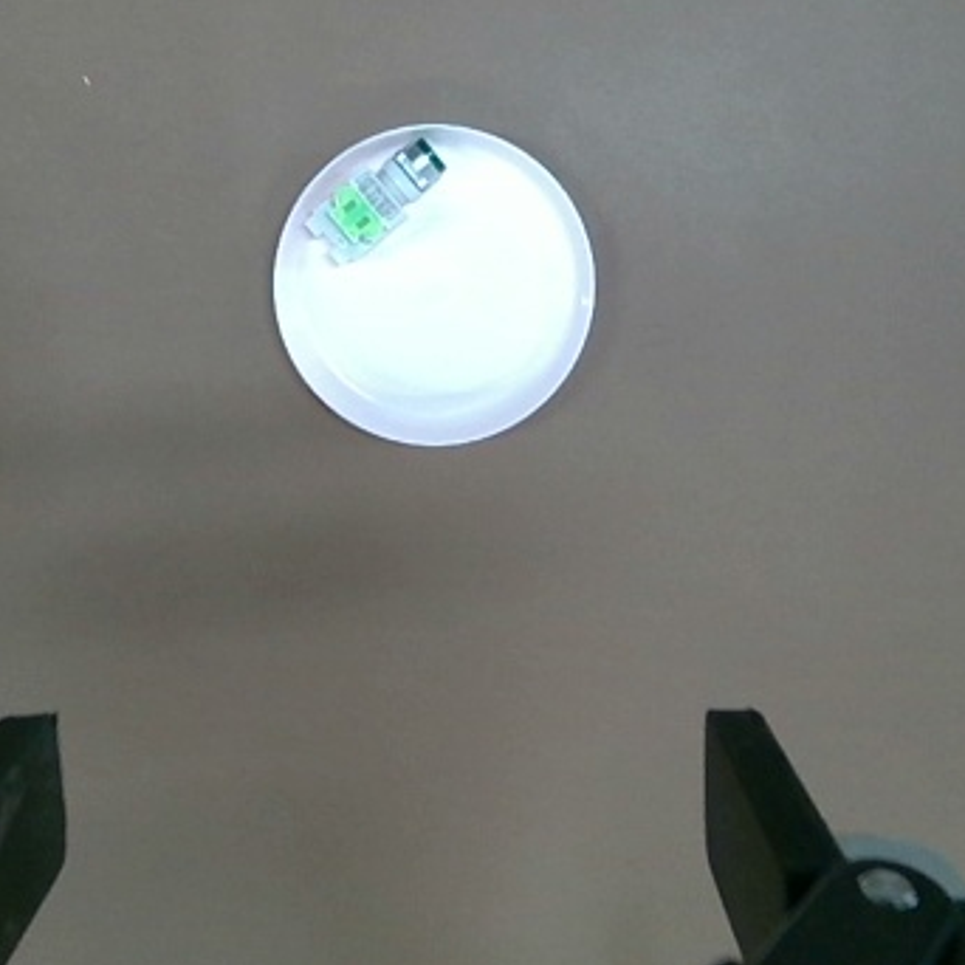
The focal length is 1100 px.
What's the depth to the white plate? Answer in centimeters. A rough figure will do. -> 64
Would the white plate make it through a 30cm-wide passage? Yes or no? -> Yes.
